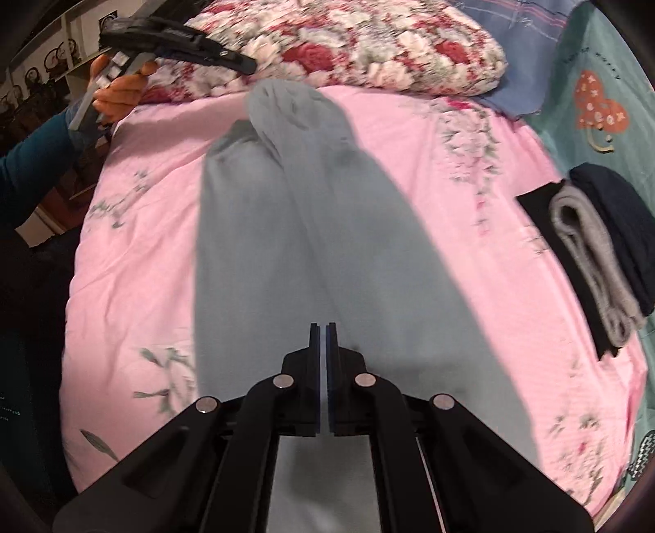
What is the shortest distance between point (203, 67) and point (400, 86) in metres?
0.34

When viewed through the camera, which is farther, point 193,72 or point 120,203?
point 193,72

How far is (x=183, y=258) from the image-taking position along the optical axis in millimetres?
185

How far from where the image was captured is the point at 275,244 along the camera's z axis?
0.20 metres

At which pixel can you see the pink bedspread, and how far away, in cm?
[136,230], 18.4 cm

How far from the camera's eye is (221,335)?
16.4cm

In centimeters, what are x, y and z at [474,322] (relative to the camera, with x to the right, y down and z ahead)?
(13.6, 5.0, 19.5)

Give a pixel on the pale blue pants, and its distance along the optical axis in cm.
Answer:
[311, 230], 20.8 cm

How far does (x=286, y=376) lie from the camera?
8.2 centimetres

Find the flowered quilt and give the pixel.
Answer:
(348, 45)

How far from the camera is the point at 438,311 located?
0.19 m

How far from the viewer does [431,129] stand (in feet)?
1.05

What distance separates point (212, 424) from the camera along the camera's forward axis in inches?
2.27

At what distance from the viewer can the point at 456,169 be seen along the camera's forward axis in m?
0.29

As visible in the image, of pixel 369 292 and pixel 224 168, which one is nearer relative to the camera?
pixel 369 292

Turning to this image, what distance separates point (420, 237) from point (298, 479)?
0.22 metres

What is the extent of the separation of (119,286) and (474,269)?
328mm

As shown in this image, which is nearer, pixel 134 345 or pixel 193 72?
pixel 134 345

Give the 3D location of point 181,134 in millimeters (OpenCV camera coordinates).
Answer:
(-188, -174, 258)

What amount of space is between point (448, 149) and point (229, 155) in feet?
0.97
